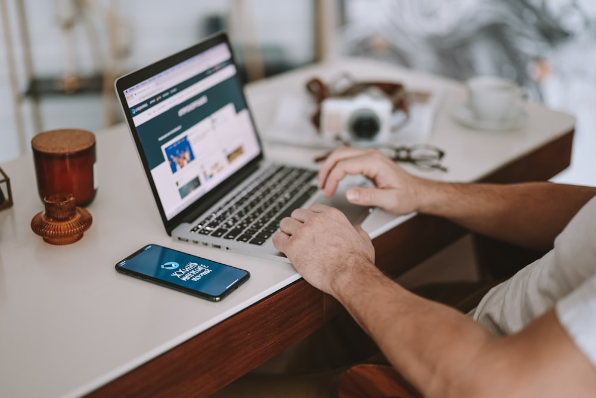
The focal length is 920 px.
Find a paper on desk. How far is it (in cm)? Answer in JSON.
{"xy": [307, 134], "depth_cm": 145.1}
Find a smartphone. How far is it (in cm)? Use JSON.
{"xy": [183, 272], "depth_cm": 106.9}
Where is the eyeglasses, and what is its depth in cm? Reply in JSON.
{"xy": [409, 154], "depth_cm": 136.0}
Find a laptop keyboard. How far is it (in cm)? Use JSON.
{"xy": [260, 205], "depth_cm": 120.3}
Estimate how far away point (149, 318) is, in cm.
101.4
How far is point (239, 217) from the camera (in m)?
1.172
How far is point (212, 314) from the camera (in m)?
1.018
